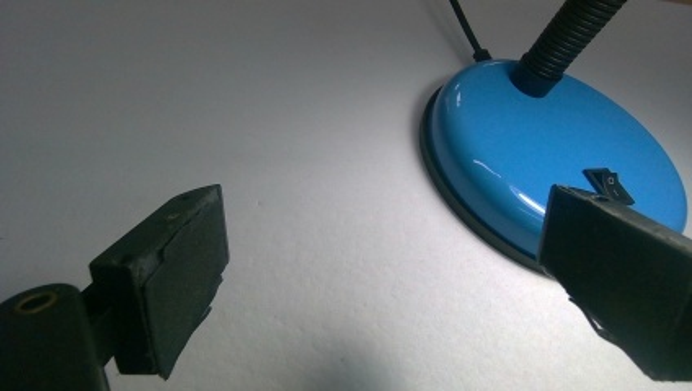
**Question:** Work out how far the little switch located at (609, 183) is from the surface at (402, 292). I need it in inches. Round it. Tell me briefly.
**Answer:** Roughly 4 inches.

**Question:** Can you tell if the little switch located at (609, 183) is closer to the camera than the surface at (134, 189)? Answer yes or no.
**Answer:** no

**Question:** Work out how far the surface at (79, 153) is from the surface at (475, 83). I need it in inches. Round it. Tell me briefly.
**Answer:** Best guess: 8 inches.

